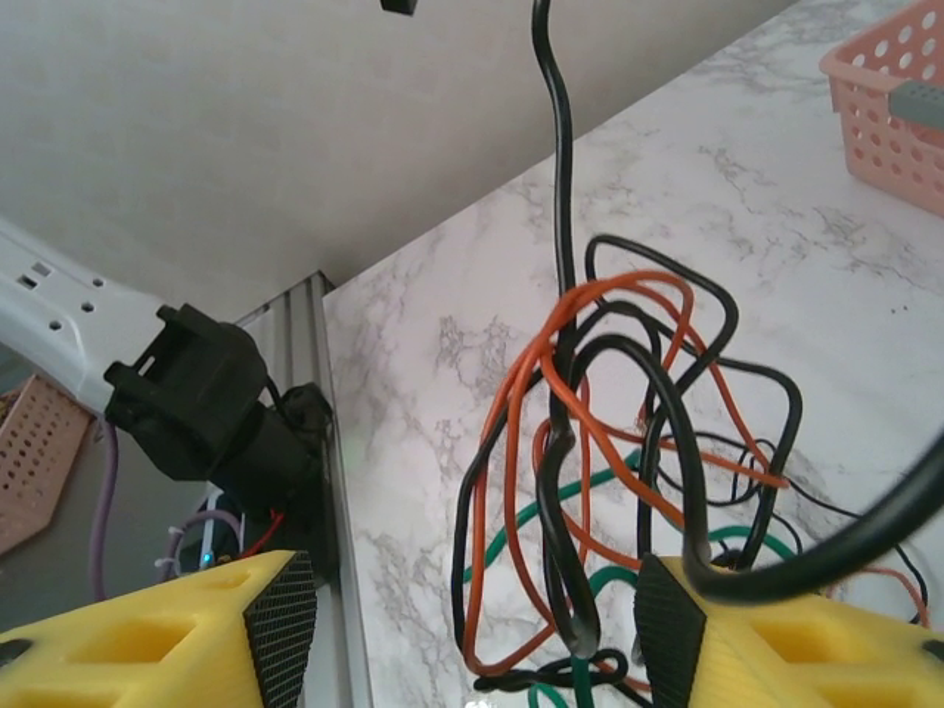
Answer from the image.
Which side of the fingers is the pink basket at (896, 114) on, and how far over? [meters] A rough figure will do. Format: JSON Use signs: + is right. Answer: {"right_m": 0.21}
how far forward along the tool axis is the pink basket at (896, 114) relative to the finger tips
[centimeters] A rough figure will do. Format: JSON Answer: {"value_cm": 25}
